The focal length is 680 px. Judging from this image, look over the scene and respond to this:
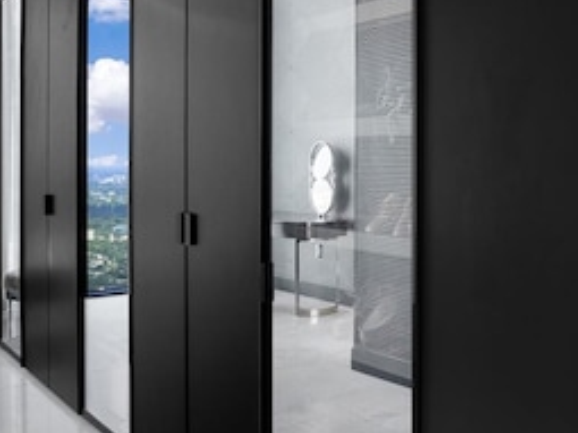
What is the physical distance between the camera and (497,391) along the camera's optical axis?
5.64 feet

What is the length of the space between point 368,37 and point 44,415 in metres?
3.27

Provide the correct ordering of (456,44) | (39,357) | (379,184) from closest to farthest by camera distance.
1. (456,44)
2. (379,184)
3. (39,357)

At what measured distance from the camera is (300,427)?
2.52 m

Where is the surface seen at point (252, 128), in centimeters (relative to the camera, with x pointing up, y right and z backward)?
(35, -14, -261)

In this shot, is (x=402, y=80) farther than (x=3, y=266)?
No

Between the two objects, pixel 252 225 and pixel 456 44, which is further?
pixel 252 225

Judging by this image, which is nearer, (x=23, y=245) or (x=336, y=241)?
(x=336, y=241)

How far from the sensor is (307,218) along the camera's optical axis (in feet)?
8.01

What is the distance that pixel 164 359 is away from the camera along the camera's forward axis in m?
3.29

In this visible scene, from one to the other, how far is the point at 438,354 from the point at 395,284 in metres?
0.25

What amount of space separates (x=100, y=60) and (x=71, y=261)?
1.26 m

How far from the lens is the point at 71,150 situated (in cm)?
418

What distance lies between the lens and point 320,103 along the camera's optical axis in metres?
2.33

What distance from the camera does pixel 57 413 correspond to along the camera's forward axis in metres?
4.30

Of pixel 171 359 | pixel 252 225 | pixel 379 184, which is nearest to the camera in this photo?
pixel 379 184

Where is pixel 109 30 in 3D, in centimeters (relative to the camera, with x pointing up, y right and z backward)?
(106, -101, -380)

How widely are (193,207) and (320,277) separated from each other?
0.86 metres

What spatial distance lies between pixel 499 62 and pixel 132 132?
2.32 meters

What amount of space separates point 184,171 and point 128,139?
2.22ft

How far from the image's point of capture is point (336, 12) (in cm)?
224

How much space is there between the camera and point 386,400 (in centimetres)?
213

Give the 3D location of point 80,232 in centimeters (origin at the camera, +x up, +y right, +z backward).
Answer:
(-8, -125, -413)
